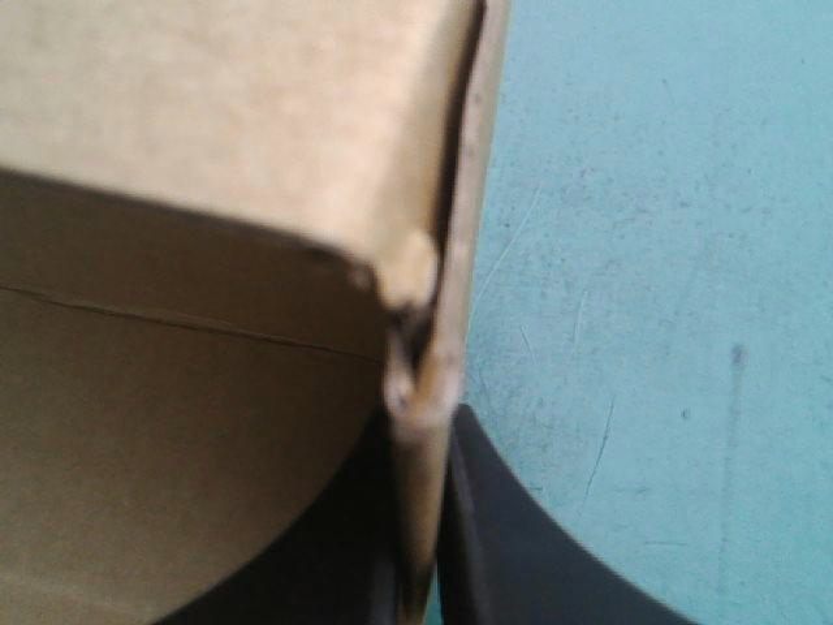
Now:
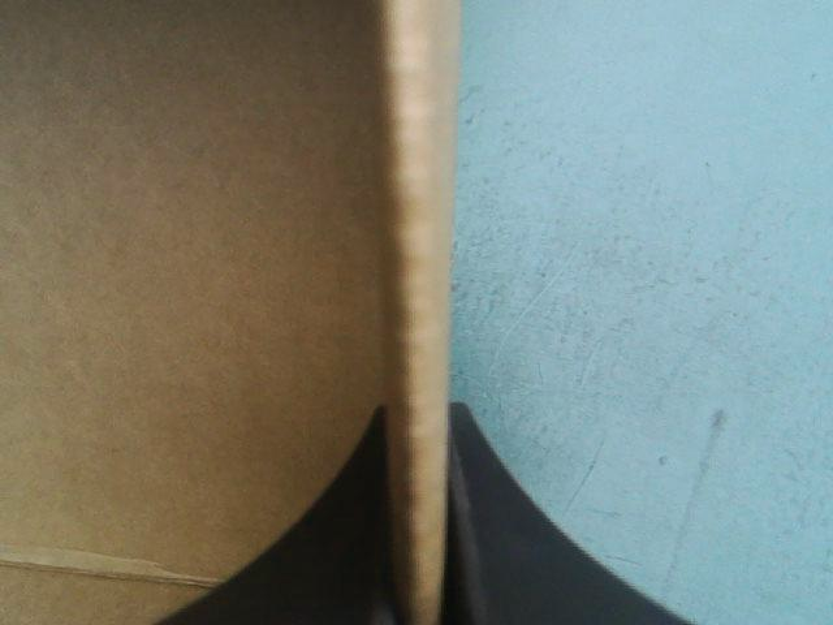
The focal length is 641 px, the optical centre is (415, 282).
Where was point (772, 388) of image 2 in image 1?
[789, 310]
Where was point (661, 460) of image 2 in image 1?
[684, 414]
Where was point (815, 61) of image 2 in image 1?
out of view
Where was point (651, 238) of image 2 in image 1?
[620, 167]
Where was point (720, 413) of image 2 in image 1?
[738, 348]
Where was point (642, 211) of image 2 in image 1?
[604, 140]
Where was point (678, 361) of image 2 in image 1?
[679, 297]
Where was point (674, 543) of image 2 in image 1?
[720, 511]
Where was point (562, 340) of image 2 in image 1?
[543, 295]
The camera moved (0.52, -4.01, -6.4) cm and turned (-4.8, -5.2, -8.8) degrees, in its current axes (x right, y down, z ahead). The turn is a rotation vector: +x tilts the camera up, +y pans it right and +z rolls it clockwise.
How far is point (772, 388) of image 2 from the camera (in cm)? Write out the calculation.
Same point in image 1: (789, 310)
Lens distortion: small
Without the rotation = (789, 310) rotated by (4.8, 5.2, 8.8) degrees = (864, 321)
Shift in x = 864 − 772 = 92 px
Pixels from centre = 864 − 415 = 449 px
Depth = (focal length × move right − pixels from centre × move ahead) ÷ shift = (641 × 0.52 − 449 × (-6.4)) ÷ 92 = (333.32 − (-2873.6)) ÷ 92 = 3206.92 ÷ 92 = 34.9 cm
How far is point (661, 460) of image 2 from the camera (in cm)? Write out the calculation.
Same point in image 1: (684, 414)
Lens distortion: small
Without the rotation = (684, 414) rotated by (4.8, 5.2, 8.8) degrees = (730, 408)
Shift in x = 730 − 661 = 69 px
Pixels from centre = 730 − 415 = 315 px
Depth = (focal length × move right − pixels from centre × move ahead) ÷ shift = (641 × 0.52 − 315 × (-6.4)) ÷ 69 = (333.32 − (-2016)) ÷ 69 = 2349.32 ÷ 69 = 34.0 cm
